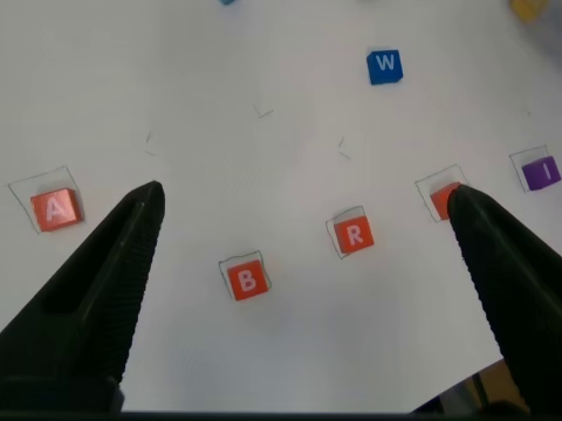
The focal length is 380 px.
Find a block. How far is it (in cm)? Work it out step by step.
Pixel: (55, 204)
Edges: (35, 216), (76, 203)
Size in the image = √((76 − 35)² + (216 − 203)²) = 43 px
Physical size ≈ 3.3 cm
Distance = focal length × physical size / size in the image = 380 × 3.3 / 43 = 29.2 cm
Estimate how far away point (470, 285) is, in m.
0.393
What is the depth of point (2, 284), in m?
0.310
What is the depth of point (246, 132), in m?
0.361
